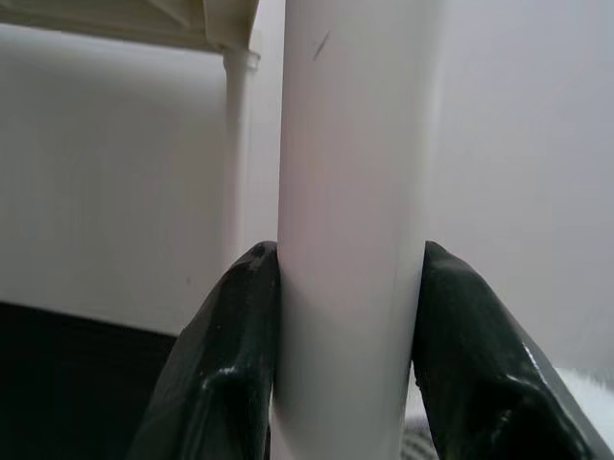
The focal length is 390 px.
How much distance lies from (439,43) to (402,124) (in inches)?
0.73

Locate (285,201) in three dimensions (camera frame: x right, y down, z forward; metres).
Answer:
(-0.004, -0.005, 0.082)

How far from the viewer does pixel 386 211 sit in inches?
2.82

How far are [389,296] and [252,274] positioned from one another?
0.089ft

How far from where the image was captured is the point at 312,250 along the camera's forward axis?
0.246 ft

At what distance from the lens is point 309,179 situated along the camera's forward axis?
0.08 meters

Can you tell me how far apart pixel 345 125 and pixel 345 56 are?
12mm

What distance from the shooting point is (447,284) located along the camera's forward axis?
72 millimetres

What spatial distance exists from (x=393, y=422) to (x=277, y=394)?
0.03m

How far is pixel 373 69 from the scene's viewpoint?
0.225 ft

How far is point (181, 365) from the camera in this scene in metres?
0.06

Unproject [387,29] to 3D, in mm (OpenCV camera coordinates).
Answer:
(14, -33, 67)

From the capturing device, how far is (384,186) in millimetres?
71

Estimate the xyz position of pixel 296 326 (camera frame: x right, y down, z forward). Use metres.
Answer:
(-0.002, 0.021, 0.079)

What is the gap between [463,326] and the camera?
6.5 cm

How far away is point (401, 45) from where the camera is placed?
0.222 feet
